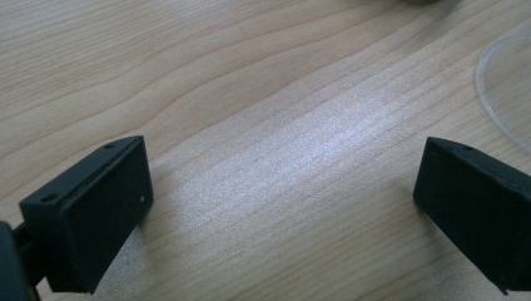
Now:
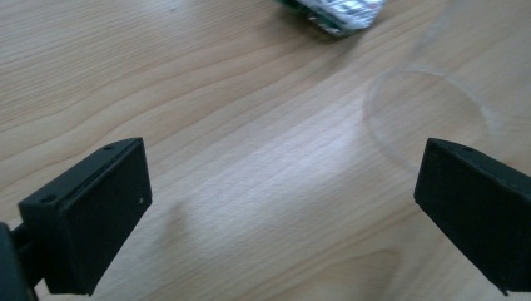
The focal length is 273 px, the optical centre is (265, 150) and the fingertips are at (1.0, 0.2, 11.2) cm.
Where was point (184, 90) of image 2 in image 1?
[255, 58]
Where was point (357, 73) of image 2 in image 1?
[461, 41]
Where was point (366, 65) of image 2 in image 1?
[471, 32]
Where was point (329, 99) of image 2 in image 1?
[430, 72]
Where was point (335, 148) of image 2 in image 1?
[440, 132]
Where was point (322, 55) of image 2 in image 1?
[415, 20]
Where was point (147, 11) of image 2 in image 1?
out of view
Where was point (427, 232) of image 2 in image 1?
out of view
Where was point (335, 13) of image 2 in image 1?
out of view
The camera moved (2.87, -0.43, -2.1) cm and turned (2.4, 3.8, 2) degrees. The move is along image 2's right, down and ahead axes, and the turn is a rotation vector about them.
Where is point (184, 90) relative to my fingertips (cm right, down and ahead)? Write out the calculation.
In image 1: (255, 58)
Lens distortion: small
Without the rotation = (255, 58) rotated by (-2.4, -3.8, -2) degrees = (234, 71)
Disparity in x = 234 - 184 = 50 px
Pixels from centre = 234 - 265 = -31 px
Depth = (focal length · move right - pixels from centre · move ahead) / disparity = (273 · 2.87 - (-31) · (-2.1)) / 50 = (783.51 - 65.1) / 50 = 718.41 / 50 = 14.4 cm
Right of the camera = (x - centre x) · depth / focal length = (184 - 265) · 14.4 / 273 = -4.3 cm
Down from the camera = (y - centre y) · depth / focal length = (90 - 150) · 14.4 / 273 = -3.2 cm
From the fingertips = (right, down, depth) - fingertips = (-4.3, -3.2, 14.4) - (1.0, 0.2, 11.2) = (-5.3, -3.4, 3.2) cm
Between the fingers? no
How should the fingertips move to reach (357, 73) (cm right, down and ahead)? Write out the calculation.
In image 1: (461, 41)
Lens distortion: small
Without the rotation = (461, 41) rotated by (-2.4, -3.8, -2) degrees = (429, 52)
Disparity in x = 429 - 357 = 72 px
Pixels from centre = 429 - 265 = 164 px
Depth = (focal length · move right - pixels from centre · move ahead) / disparity = (273 · 2.87 - 164 · (-2.1)) / 72 = (783.51 - (-344.4)) / 72 = 1127.91 / 72 = 15.7 cm
Right of the camera = (x - centre x) · depth / focal length = (357 - 265) · 15.7 / 273 = 5.3 cm
Down from the camera = (y - centre y) · depth / focal length = (73 - 150) · 15.7 / 273 = -4.4 cm
From the fingertips = (right, down, depth) - fingertips = (5.3, -4.4, 15.7) - (1.0, 0.2, 11.2) = (4.3, -4.6, 4.5) cm
Between the fingers? no
